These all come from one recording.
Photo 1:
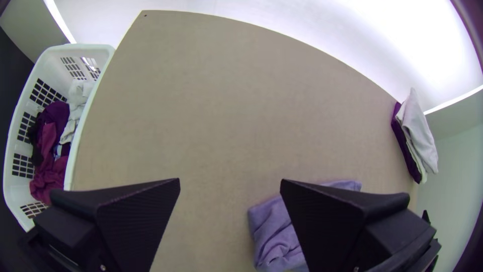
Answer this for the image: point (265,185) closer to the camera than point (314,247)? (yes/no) No.
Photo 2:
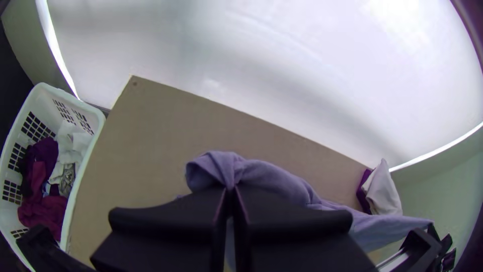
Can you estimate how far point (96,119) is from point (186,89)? About 273 mm.
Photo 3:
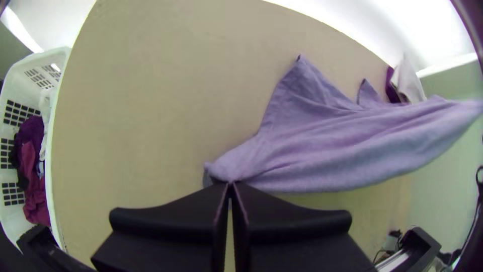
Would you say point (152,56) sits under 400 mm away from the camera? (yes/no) Yes.
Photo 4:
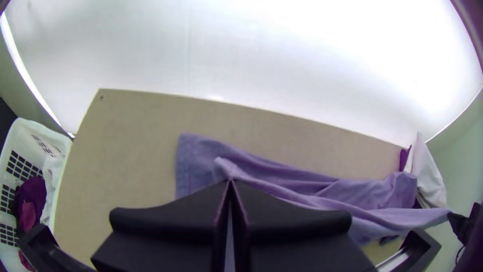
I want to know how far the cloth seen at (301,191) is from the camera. I'd say 267 mm.
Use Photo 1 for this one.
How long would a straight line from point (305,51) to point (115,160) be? 499 mm
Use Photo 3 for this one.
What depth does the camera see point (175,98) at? Roughly 243 mm.
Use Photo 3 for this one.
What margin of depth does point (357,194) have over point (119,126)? Something like 91 mm.
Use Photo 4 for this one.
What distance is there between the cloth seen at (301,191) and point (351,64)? That's roughly 277 mm.
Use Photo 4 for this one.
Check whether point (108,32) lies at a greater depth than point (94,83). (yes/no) No.
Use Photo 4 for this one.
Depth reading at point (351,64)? Its depth is about 271 mm.
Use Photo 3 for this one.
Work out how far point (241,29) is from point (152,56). Just about 169 mm.
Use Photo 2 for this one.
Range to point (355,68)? I'd say 300 mm.
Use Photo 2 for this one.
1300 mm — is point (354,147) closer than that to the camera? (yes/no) Yes.
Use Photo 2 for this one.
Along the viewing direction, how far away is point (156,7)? 255 mm.
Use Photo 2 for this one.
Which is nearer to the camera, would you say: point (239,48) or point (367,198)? Point (239,48), it seems.
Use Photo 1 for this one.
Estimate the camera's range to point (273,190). Point (273,190) sits about 297 mm away.
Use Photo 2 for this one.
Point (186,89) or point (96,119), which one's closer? Point (96,119), I think.
